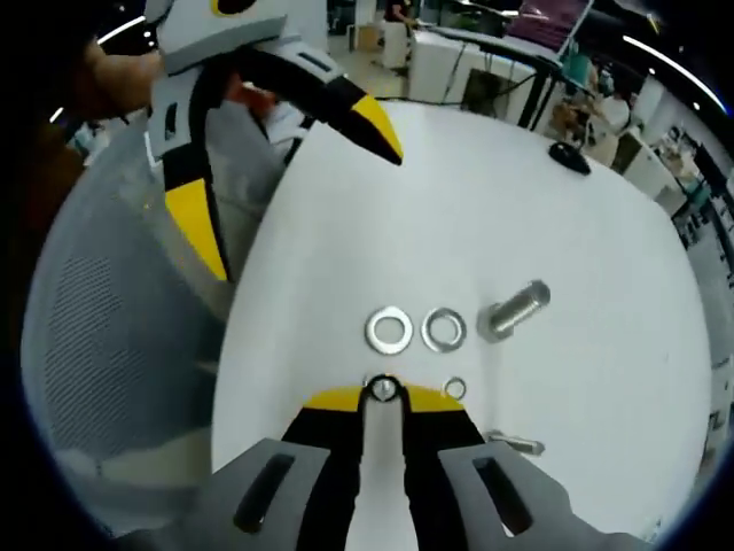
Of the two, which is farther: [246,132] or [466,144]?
[466,144]

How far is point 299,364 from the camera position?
0.162m

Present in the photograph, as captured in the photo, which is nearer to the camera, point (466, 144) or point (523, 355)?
point (523, 355)

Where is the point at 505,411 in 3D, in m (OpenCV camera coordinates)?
(0.097, 0.099, 0.146)

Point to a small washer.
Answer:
(383, 390)

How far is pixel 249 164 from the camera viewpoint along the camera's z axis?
232mm

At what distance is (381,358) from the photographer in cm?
16.6

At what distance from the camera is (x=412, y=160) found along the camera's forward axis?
0.270 metres

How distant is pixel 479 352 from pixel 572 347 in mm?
106

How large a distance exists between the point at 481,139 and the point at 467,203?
6.77 inches

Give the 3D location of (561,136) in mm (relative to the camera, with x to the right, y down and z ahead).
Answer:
(1567, -1225, 1329)

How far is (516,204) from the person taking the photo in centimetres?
24.3

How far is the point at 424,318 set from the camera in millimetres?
179

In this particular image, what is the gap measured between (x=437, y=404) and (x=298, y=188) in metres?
0.242

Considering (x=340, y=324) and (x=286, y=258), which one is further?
(x=286, y=258)

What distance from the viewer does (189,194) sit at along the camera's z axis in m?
0.076

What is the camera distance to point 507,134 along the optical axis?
333 mm
